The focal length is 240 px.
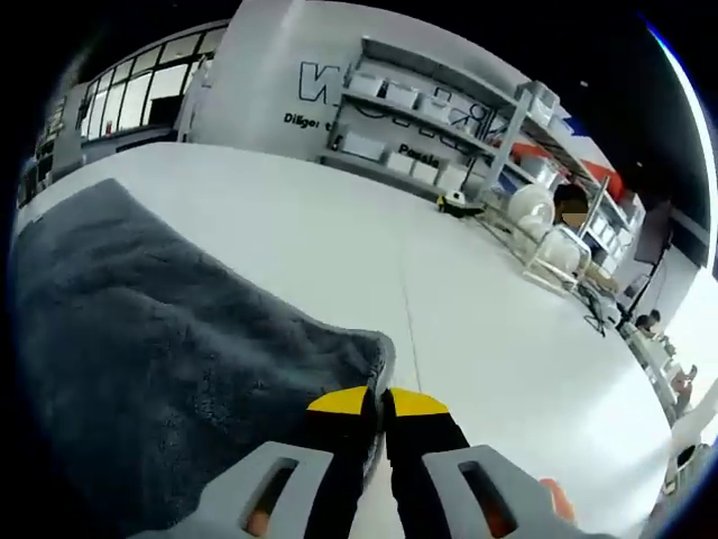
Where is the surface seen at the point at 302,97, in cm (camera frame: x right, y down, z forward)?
(-73.6, -190.1, 183.7)

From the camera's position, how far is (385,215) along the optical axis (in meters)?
0.527

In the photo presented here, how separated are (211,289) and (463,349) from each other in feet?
0.839

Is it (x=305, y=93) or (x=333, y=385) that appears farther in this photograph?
(x=305, y=93)

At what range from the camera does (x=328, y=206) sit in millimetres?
453

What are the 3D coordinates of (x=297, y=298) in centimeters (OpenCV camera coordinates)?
(-7.1, 1.7, 21.6)

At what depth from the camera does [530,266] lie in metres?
0.528

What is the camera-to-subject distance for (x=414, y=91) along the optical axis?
1.545 meters

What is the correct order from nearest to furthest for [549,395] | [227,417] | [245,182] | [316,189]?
[227,417], [549,395], [245,182], [316,189]

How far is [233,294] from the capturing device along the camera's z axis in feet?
0.575

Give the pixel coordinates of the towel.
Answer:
(146, 326)

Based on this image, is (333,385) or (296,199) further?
(296,199)

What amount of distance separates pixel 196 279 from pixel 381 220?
1.243ft

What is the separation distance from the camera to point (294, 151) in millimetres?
2175

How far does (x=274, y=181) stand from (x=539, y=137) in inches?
110.09

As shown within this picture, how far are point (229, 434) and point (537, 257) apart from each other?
0.677 m

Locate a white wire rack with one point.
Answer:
(555,249)

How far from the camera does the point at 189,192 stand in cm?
31.5

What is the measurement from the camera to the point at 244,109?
1745 mm
